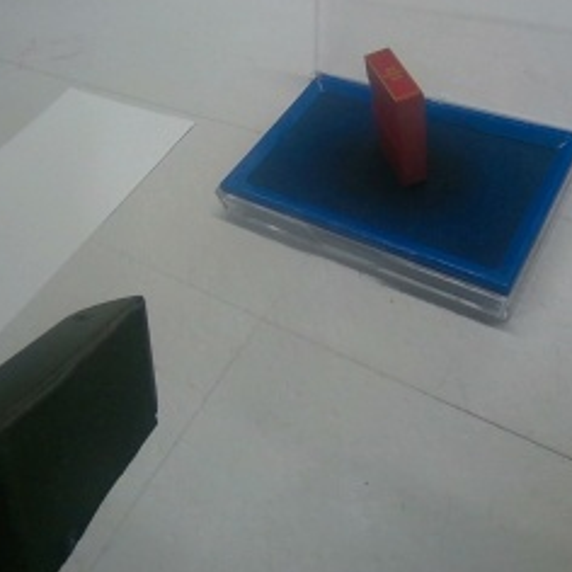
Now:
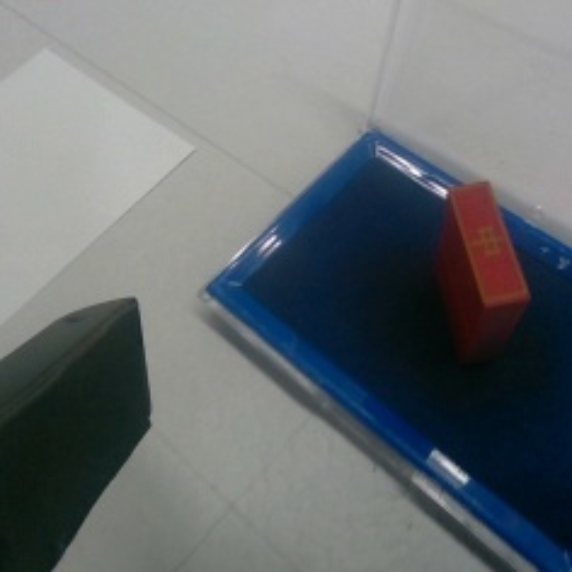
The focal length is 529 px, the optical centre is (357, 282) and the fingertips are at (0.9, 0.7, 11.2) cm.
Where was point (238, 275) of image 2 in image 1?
[242, 172]
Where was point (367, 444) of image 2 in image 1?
[351, 259]
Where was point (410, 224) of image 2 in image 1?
[357, 121]
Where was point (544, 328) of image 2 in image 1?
[457, 156]
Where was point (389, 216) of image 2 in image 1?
[341, 120]
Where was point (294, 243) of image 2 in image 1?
[278, 147]
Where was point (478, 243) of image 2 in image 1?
[387, 76]
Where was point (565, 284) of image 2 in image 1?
[468, 132]
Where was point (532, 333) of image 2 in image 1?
[449, 161]
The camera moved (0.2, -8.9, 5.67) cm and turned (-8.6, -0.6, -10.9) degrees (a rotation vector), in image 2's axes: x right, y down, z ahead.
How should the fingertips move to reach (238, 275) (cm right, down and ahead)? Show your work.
Same point in image 1: (242, 172)
Lens distortion: small
Without the rotation = (242, 172) rotated by (8.6, 0.6, 10.9) degrees = (274, 66)
Disparity in y = 66 − 275 = -209 px
Pixels from centre = 66 − 282 = -216 px
Depth = (focal length × move down − pixels from centre × move ahead) ÷ disparity = (529 × (-8.9) − (-216) × 5.67) ÷ (-209) = (-4708.1 − (-1224.72)) ÷ (-209) = -3483.38 ÷ (-209) = 16.7 cm
Right of the camera = (x − centre x) × depth ÷ focal length = (238 − 357) × 16.7 ÷ 529 = -3.8 cm
Down from the camera = (y − centre y) × depth ÷ focal length = (275 − 282) × 16.7 ÷ 529 = -0.2 cm
Offset = (right, down, depth) − fingertips = (-3.8, -0.2, 16.7) − (0.9, 0.7, 11.2) = (-4.7, -0.9, 5.5) cm
Between the fingers? no
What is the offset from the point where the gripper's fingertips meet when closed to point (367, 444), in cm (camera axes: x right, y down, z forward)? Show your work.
Same point in image 1: (351, 259)
Lens distortion: small
Without the rotation = (351, 259) rotated by (8.6, 0.6, 10.9) degrees = (369, 179)
Disparity in y = 179 − 444 = -265 px
Pixels from centre = 179 − 282 = -103 px
Depth = (focal length × move down − pixels from centre × move ahead) ÷ disparity = (529 × (-8.9) − (-103) × 5.67) ÷ (-265) = (-4708.1 − (-584.01)) ÷ (-265) = -4124.09 ÷ (-265) = 15.6 cm
Right of the camera = (x − centre x) × depth ÷ focal length = (367 − 357) × 15.6 ÷ 529 = 0.3 cm
Down from the camera = (y − centre y) × depth ÷ focal length = (444 − 282) × 15.6 ÷ 529 = 4.8 cm
Offset = (right, down, depth) − fingertips = (0.3, 4.8, 15.6) − (0.9, 0.7, 11.2) = (-0.6, 4.1, 4.4) cm
Between the fingers? no
